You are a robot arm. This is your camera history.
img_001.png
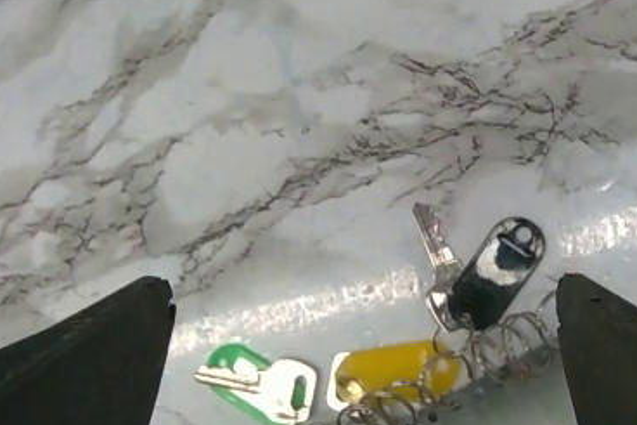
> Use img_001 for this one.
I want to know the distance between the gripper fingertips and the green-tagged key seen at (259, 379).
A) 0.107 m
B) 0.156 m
B) 0.156 m
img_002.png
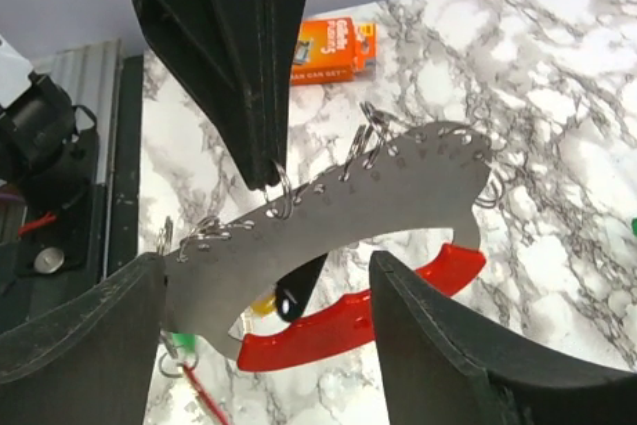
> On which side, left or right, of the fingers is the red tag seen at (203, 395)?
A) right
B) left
B) left
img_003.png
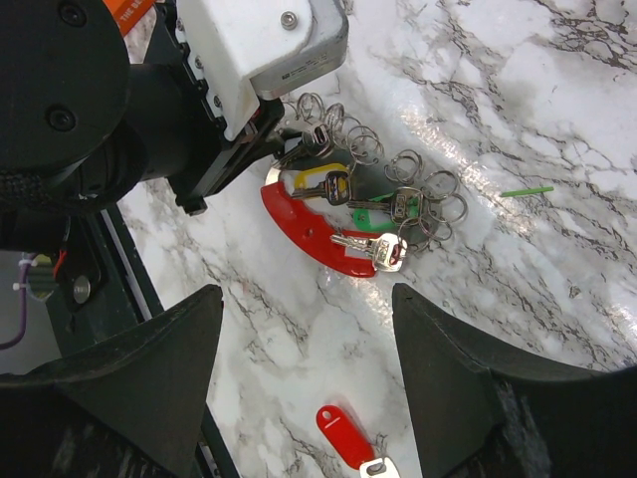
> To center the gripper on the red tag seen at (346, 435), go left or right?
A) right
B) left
A) right
